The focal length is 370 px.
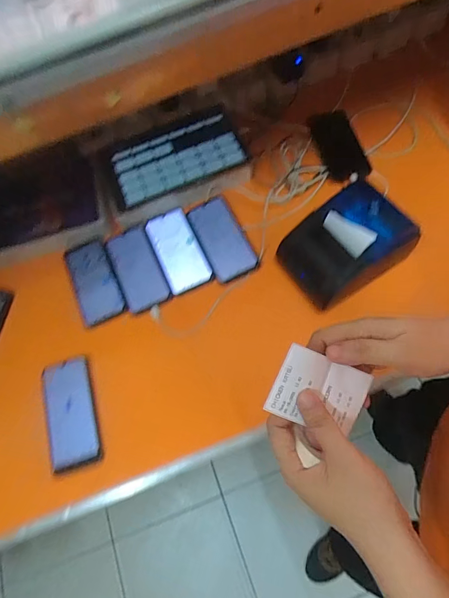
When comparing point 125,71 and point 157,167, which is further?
point 157,167

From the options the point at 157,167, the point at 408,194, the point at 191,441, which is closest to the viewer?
the point at 191,441

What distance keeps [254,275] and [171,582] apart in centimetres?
119.9

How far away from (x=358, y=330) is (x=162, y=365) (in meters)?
0.364

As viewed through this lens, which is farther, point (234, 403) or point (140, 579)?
point (140, 579)

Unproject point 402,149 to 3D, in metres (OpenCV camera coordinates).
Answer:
(0.341, -0.286, 0.708)

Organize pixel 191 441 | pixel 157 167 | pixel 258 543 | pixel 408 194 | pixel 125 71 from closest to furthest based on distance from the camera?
pixel 125 71
pixel 191 441
pixel 157 167
pixel 408 194
pixel 258 543

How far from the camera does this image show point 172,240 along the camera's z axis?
0.684 metres

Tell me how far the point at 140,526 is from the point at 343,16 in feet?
4.868

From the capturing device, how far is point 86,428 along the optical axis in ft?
1.884

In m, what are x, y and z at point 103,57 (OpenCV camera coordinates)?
(-0.118, -0.236, 0.362)

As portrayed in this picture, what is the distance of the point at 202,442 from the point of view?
0.585 metres

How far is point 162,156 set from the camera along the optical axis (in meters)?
0.707

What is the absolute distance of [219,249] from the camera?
0.649 metres

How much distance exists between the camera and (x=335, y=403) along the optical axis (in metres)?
0.324

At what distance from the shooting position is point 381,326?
32.8 cm

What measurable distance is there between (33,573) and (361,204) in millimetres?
1488

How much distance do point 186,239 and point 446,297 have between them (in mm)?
638

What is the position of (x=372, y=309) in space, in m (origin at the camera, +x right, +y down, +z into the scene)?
(0.367, 0.026, 0.915)

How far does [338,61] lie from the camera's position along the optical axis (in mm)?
785

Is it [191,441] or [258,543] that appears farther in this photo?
[258,543]

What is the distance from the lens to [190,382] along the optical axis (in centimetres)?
60.6

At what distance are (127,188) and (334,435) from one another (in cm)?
57.2
